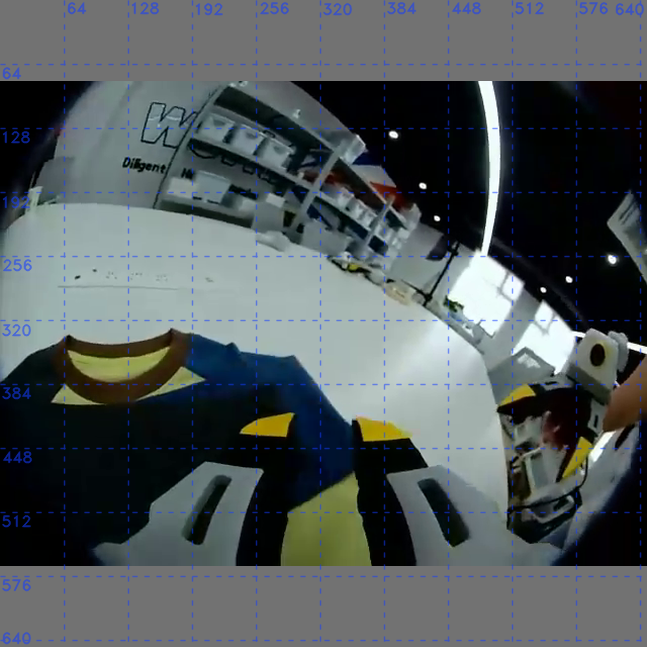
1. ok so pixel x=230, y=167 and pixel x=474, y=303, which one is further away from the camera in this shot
Pixel x=474, y=303
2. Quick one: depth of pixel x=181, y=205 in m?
About 1.52 meters
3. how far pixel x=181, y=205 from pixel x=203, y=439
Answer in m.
About 2.32 meters
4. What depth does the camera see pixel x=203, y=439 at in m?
About 0.11 meters
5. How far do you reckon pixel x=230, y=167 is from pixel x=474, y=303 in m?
About 5.89 meters
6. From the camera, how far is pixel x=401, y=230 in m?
About 4.41 meters
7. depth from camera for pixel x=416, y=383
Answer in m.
About 0.36 meters
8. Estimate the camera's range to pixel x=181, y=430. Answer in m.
About 0.11 meters
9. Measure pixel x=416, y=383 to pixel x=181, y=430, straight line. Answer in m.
About 0.36 meters
